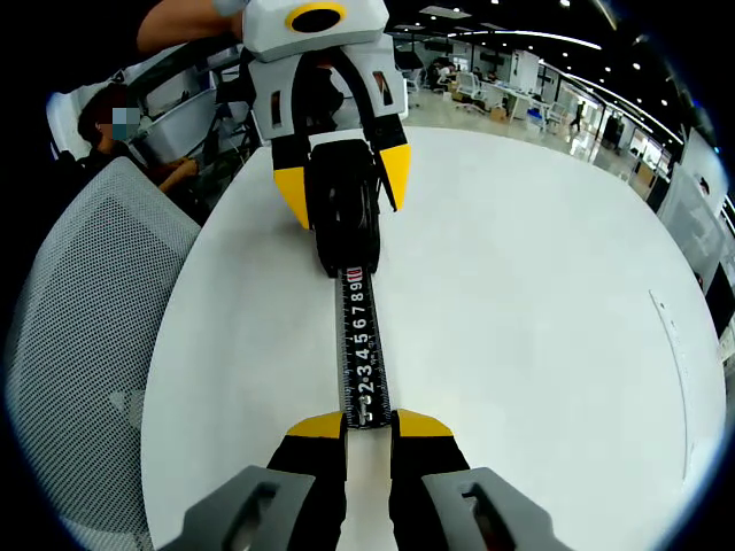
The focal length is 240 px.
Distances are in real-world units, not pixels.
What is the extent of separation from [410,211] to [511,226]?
0.101m

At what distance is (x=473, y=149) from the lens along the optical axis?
317 mm

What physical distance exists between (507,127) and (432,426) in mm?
3938

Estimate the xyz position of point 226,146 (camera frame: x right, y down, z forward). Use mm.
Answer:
(-640, -641, 791)

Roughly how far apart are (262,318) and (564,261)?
26.9 centimetres

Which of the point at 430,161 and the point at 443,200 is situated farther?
the point at 430,161

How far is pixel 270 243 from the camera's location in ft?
0.677

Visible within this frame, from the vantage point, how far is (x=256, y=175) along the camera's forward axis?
1.004ft

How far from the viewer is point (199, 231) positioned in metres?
0.259

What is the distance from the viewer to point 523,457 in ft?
0.325

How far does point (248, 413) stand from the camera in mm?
125

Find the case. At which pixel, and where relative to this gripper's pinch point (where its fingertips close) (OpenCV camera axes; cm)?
[341, 212], offset (-2.3, -11.2, 2.5)

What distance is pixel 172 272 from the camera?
221 millimetres

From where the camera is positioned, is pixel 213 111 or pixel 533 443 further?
pixel 213 111

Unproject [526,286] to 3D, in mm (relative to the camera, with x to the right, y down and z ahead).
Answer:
(123, -4, 165)

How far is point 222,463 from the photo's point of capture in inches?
4.11

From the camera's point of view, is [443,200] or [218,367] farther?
[443,200]

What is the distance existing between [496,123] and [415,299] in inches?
154.89
